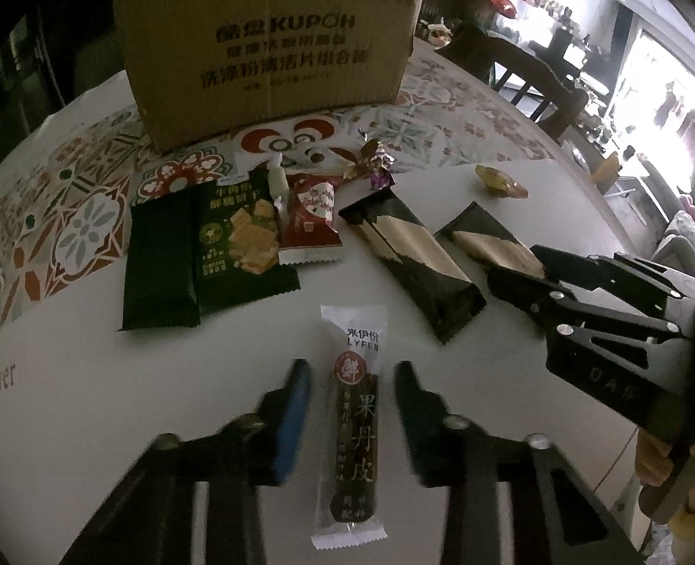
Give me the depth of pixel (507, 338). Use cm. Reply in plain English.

The distance between the lens and pixel (507, 338) is 14.1 cm.

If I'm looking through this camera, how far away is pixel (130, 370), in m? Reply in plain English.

The camera is separated from pixel (130, 370) by 0.114 m.

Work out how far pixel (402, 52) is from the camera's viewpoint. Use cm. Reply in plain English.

The camera sees pixel (402, 52) at a depth of 19.1 cm.

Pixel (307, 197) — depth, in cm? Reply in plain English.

The estimated depth of pixel (307, 197) from the camera is 14.9 cm.

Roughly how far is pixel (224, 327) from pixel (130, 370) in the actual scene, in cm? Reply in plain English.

Pixel (224, 327) and pixel (130, 370) sit about 6.1 cm from each other.

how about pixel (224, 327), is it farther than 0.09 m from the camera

Yes

